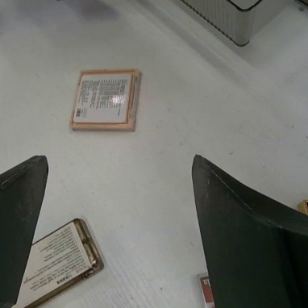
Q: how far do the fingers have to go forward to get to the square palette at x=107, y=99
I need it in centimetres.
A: 15.9 cm
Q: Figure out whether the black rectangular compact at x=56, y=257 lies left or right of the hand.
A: Left
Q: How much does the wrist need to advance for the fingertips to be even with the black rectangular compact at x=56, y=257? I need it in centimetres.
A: 0.9 cm
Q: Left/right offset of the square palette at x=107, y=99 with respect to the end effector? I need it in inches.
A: 0.8 in to the left
